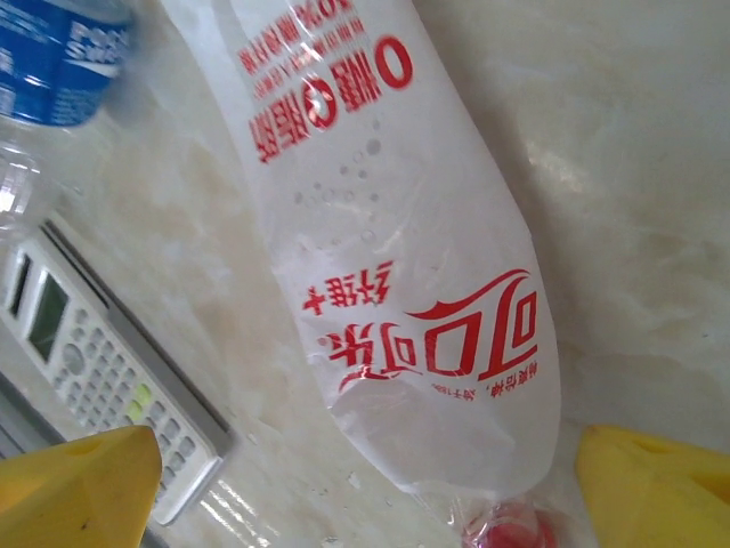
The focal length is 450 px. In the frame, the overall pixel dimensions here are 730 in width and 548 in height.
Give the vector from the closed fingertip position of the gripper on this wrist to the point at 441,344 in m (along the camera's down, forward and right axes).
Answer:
(-0.020, 0.014, 0.018)

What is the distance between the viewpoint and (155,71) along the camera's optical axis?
0.614ft

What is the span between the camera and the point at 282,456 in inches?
8.05

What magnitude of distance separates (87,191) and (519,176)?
21.1 cm

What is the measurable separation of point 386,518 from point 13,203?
0.830 feet

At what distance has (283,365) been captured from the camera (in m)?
0.191

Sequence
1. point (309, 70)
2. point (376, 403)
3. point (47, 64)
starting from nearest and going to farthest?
point (309, 70) → point (376, 403) → point (47, 64)

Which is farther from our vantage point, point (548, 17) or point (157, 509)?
point (157, 509)

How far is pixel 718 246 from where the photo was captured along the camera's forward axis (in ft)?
0.371

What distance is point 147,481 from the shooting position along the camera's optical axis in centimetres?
8.9

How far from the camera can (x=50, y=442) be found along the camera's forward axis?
315 millimetres

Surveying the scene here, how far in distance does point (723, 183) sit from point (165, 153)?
0.650ft

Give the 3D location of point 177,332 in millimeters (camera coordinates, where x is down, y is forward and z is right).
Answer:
(26, 219, -92)

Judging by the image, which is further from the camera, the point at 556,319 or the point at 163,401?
the point at 163,401

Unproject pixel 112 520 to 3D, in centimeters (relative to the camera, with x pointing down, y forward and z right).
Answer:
(4.2, 7.8, -4.4)

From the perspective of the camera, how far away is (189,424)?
21.1 centimetres

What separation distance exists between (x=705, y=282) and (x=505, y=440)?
0.067 metres

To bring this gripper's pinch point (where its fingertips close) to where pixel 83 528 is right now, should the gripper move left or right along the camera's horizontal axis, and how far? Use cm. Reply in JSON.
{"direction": "left", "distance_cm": 4.5}

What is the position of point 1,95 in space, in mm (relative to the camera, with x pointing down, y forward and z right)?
(-65, 159, -130)

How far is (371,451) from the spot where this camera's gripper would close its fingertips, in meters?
0.045

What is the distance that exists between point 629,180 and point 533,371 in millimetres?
58

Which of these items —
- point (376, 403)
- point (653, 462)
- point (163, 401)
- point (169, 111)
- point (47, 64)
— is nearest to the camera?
point (653, 462)

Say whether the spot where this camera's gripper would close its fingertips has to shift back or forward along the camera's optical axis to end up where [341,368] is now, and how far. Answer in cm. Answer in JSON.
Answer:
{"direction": "forward", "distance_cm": 3.6}

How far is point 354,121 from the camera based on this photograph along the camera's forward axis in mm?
104

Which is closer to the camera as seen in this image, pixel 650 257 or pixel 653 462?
pixel 653 462

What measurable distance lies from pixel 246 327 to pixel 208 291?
25 mm

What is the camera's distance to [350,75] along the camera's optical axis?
103 mm
